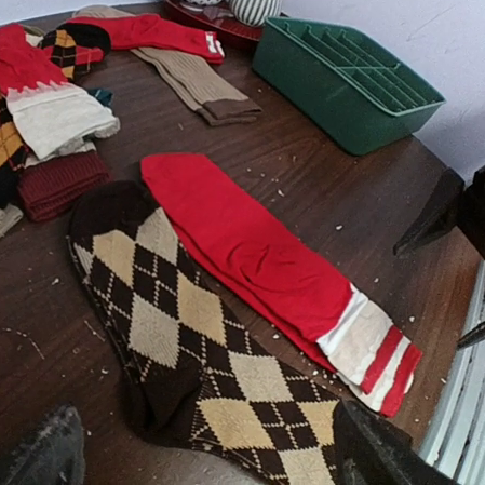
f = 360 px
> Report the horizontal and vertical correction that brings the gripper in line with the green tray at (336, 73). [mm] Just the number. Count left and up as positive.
-150, 100
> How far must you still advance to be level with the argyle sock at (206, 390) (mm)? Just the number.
85
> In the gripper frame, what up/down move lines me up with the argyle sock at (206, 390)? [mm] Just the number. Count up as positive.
-84
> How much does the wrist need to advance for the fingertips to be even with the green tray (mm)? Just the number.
374
